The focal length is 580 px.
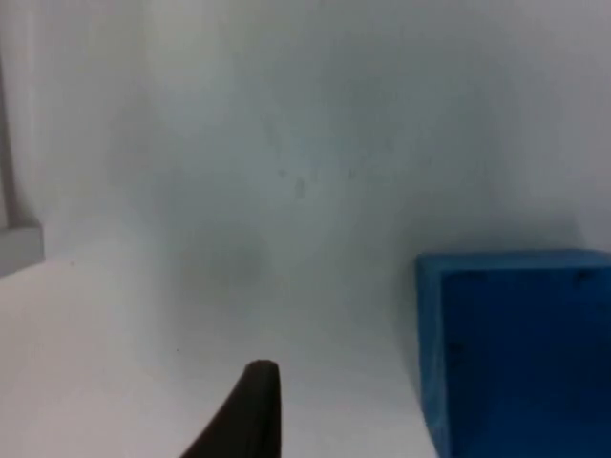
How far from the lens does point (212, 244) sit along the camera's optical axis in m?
0.193

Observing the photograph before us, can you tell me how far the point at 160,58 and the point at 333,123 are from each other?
0.208ft

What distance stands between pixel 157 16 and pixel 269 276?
0.317 ft

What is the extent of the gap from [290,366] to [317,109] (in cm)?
8.5

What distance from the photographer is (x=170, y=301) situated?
0.194m

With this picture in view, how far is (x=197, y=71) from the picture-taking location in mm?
197

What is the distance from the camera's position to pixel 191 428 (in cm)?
19.1

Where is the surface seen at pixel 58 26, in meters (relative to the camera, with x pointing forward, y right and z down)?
(0.203, -0.085, -0.076)

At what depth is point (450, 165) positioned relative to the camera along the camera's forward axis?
0.186 metres

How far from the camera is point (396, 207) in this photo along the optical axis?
188mm

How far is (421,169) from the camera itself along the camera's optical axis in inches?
7.38

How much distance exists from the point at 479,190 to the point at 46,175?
14.5 centimetres

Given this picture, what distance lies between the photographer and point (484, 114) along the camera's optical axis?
0.186m

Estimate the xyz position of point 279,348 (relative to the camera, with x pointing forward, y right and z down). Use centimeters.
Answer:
(19.1, -0.8, 3.4)

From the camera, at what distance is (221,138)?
19.5 centimetres

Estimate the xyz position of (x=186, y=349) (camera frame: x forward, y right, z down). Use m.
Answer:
(0.193, -0.039, 0.034)

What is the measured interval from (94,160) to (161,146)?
0.024m

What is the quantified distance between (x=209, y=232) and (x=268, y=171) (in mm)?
28
